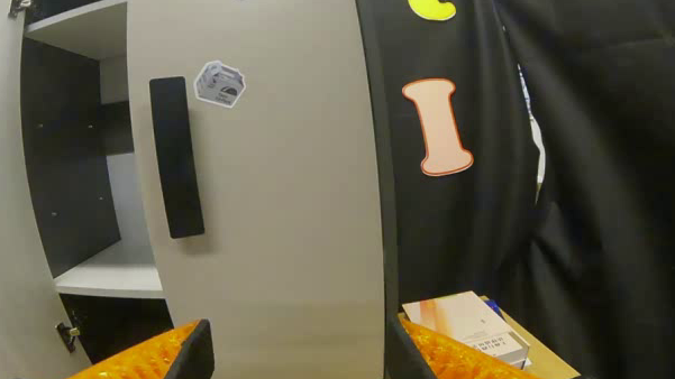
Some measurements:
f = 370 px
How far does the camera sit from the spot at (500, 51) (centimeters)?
99.3 centimeters or so.

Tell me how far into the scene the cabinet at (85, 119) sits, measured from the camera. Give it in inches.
Approximately 22.4 inches.

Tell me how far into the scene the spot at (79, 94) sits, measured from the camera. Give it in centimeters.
It's roughly 54.2 centimeters from the lens.

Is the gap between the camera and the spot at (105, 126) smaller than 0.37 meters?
no

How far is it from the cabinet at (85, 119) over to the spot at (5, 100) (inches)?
It comes to 9.3 inches.

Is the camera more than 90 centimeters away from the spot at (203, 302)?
no

